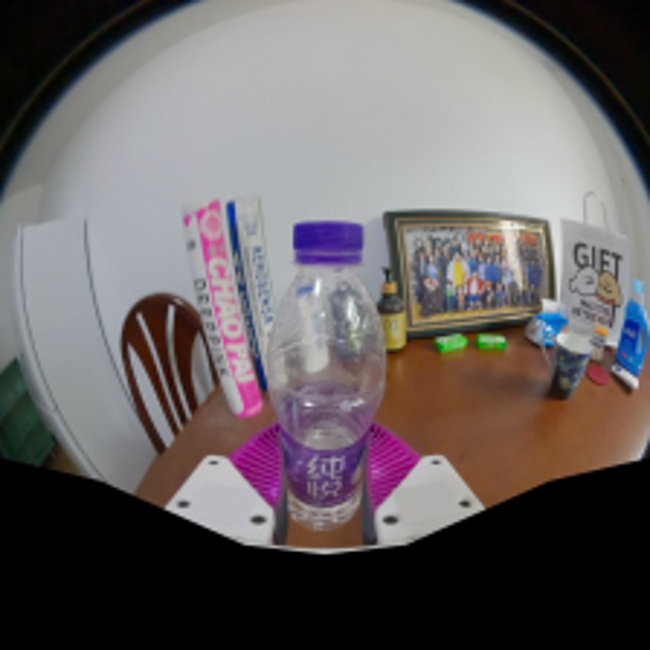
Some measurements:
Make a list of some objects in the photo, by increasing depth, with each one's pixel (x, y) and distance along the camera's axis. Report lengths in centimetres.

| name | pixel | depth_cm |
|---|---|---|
| pink shuttlecock tube | [221, 317] | 38.2 |
| green wrapped candy | [486, 340] | 54.1 |
| brown pump bottle | [390, 309] | 57.1 |
| green wrapped candy | [457, 340] | 57.3 |
| framed group photo | [454, 271] | 62.3 |
| brown wooden chair | [161, 329] | 65.8 |

